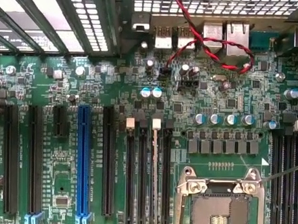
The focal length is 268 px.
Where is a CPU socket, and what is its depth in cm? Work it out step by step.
Position in the image: (216, 221)
Endpoints: (173, 216), (263, 219)
Apparent span = √((263 - 173)² + (219 - 216)²) = 90 px
Actual span ≈ 7.8 cm
Distance = focal length × actual span / apparent span = 268 × 7.8 / 90 = 23.2 cm
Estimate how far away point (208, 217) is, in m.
0.227
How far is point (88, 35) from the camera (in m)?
0.179
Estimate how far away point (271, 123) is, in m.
0.220
